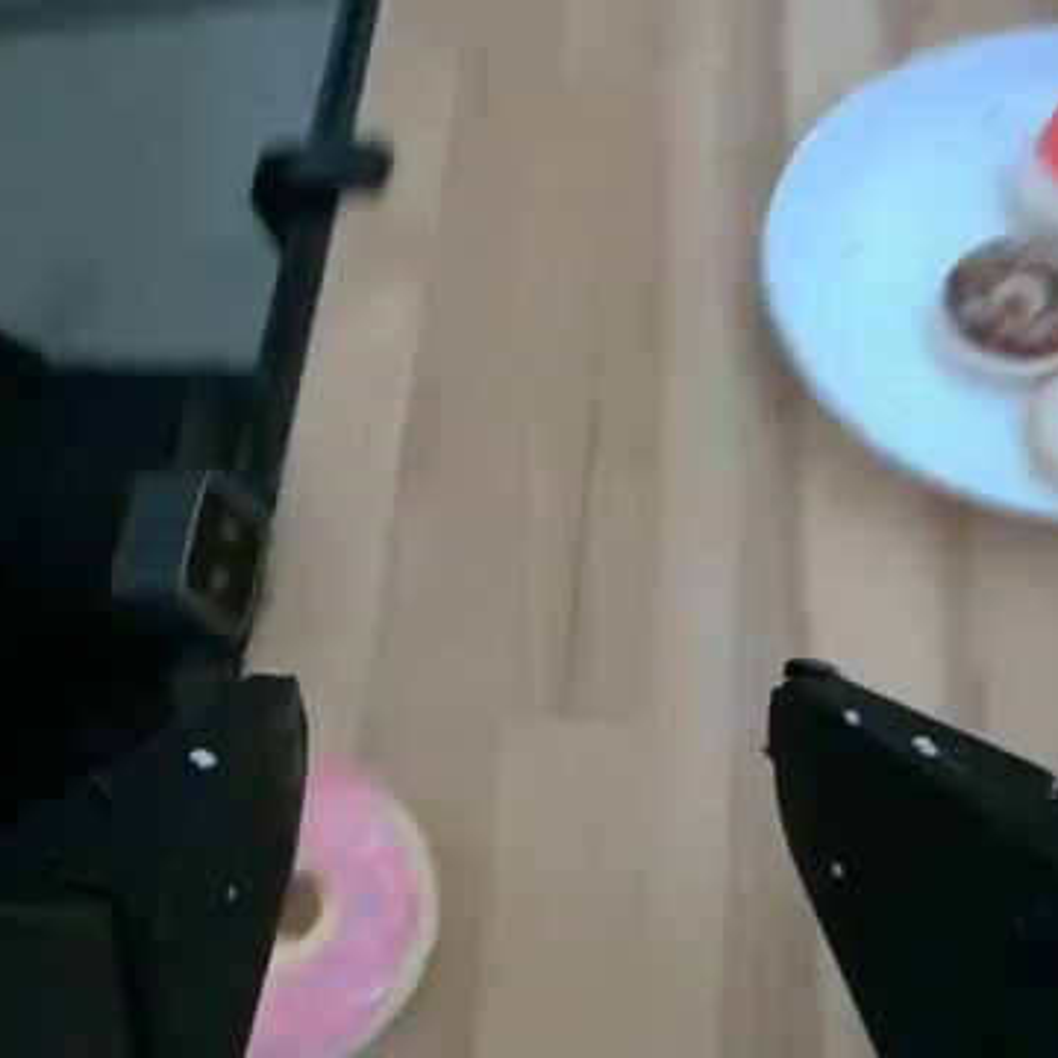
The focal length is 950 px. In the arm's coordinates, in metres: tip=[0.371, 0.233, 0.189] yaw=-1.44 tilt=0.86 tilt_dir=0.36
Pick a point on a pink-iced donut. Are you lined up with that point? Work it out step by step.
Pink-iced donut: pixel (360, 924)
Spot straight below the gripper: (647, 885)
Error right in the image ≈ -0.075 m
Error up in the image ≈ -0.011 m
Image right, in the arm's axes = (cos(yaw), sin(yaw)) = (cos(-1.44), sin(-1.44)) = (0.130, -0.991)
Image up, in the arm's axes = (-sin(yaw), cos(yaw)) = (0.991, 0.130)
Move = error right * image right + error up * image up = -0.075 * (0.130, -0.991) + (-0.011) * (0.991, 0.130) = (-0.021, 0.073) m
Target = tip + move = (0.371, 0.233) + (-0.021, 0.073) = (0.350, 0.306) m
Distance to move = sqrt((-0.021)^2 + 0.073^2) = 0.076 m
Lined up (within 0.02 m)? 0.076 >= 0.02, so no
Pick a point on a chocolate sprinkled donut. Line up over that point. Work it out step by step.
Chocolate sprinkled donut: pixel (1024, 295)
Spot straight below the gripper: (647, 885)
Error right in the image ≈ 0.135 m
Error up in the image ≈ 0.172 m
Image right, in the arm's axes = (cos(yaw), sin(yaw)) = (cos(-1.44), sin(-1.44)) = (0.130, -0.991)
Image up, in the arm's axes = (-sin(yaw), cos(yaw)) = (0.991, 0.130)
Move = error right * image right + error up * image up = 0.135 * (0.130, -0.991) + 0.172 * (0.991, 0.130) = (0.188, -0.111) m
Target = tip + move = (0.371, 0.233) + (0.188, -0.111) = (0.559, 0.122) m
Distance to move = sqrt(0.188^2 + (-0.111)^2) = 0.218 m
Lined up already (within 0.02 m)? 0.218 >= 0.02, so no
